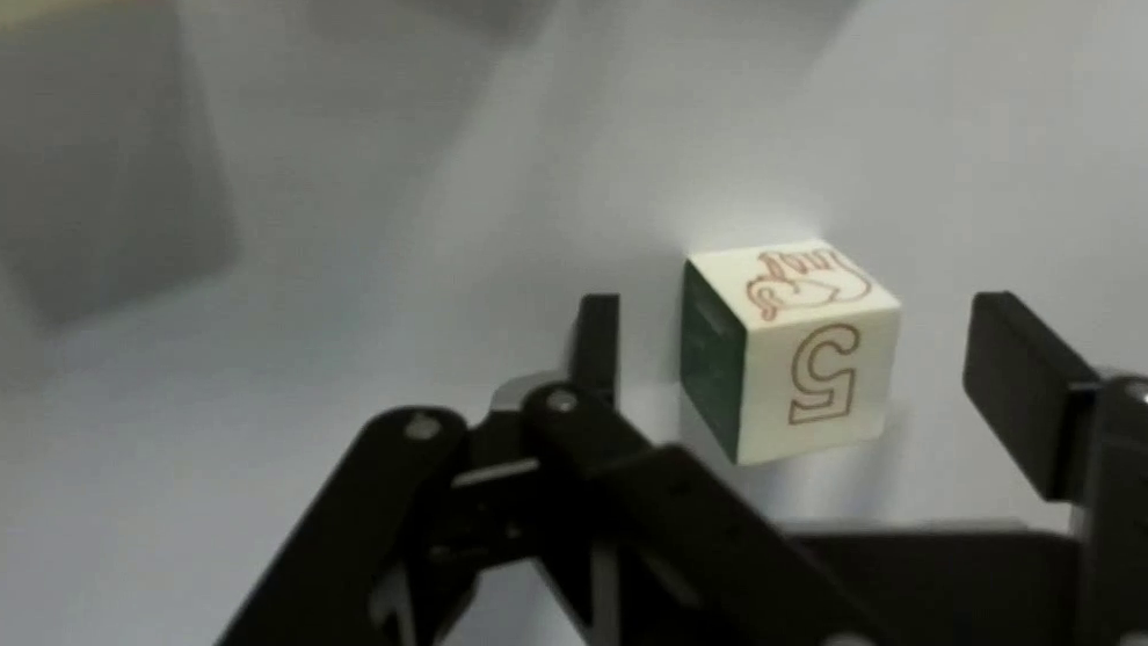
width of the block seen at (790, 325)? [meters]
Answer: 0.044 meters or so.
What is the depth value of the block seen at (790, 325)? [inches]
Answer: 5.7 inches.
